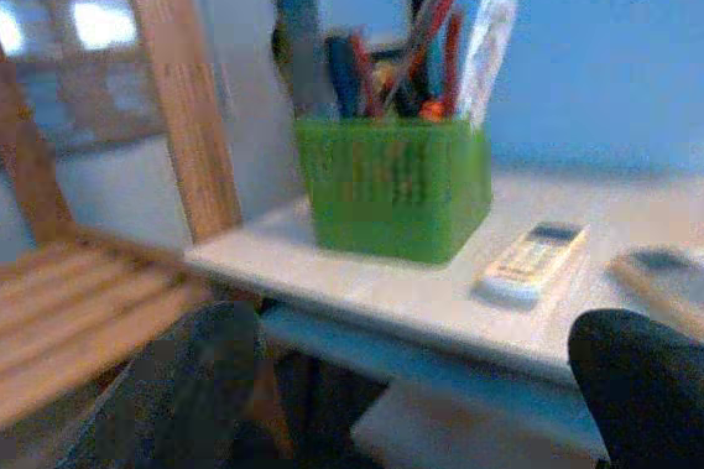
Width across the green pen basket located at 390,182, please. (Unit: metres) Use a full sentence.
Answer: For the green pen basket located at 390,182, the width is 0.118 metres.
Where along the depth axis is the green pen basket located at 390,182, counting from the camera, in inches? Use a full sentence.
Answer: From where the picture was taken, the green pen basket located at 390,182 is about 16.5 inches away.
